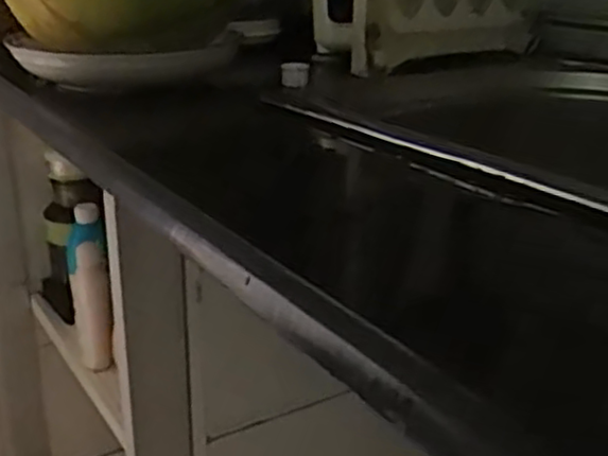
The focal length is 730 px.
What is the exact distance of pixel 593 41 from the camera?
806 mm

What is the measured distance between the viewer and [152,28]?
21.61 inches

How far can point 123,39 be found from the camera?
1.780ft

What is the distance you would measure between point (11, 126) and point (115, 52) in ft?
1.930

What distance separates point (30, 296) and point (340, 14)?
70.0 centimetres

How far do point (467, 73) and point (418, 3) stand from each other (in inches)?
3.26

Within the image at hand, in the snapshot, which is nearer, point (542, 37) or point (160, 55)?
point (160, 55)

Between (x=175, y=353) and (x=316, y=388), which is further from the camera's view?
(x=316, y=388)

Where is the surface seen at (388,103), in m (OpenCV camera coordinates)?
(0.078, -0.115, 0.674)

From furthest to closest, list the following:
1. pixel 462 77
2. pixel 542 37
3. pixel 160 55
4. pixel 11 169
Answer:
pixel 11 169, pixel 542 37, pixel 462 77, pixel 160 55

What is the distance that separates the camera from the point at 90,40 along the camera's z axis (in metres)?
0.548

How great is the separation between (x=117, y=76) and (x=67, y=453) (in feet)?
2.932

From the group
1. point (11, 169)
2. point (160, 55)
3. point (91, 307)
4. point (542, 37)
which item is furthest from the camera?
point (11, 169)

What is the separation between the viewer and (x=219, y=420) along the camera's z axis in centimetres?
66.6

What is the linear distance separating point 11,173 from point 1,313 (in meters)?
0.227

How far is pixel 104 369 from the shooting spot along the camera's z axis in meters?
0.944

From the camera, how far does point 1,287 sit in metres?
1.143

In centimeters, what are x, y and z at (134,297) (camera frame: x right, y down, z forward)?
(-14.7, 6.0, 62.9)

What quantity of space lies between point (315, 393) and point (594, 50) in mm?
483

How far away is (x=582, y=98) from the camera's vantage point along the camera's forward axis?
717 millimetres

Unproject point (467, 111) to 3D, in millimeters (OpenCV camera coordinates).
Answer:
(150, -106, 673)

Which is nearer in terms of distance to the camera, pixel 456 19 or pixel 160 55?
pixel 160 55

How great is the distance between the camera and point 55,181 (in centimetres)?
107.1
